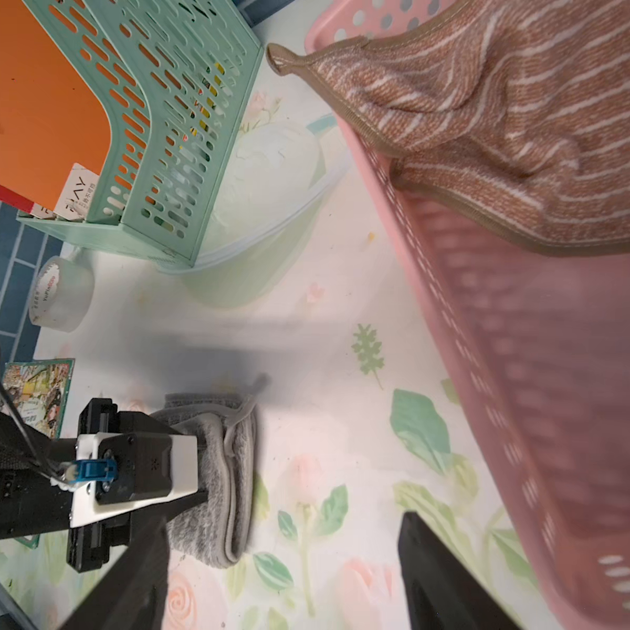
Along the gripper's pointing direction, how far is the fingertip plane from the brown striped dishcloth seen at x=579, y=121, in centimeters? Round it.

16 cm

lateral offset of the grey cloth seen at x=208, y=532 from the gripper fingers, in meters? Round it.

left by 0.05 m

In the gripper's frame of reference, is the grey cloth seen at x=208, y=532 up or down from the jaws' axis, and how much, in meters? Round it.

down by 0.18 m

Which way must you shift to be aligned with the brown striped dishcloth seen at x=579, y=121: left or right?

right

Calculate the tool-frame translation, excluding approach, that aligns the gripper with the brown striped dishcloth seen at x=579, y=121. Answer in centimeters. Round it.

right by 17 cm; up by 10 cm

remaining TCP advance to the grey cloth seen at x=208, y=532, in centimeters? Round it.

12 cm

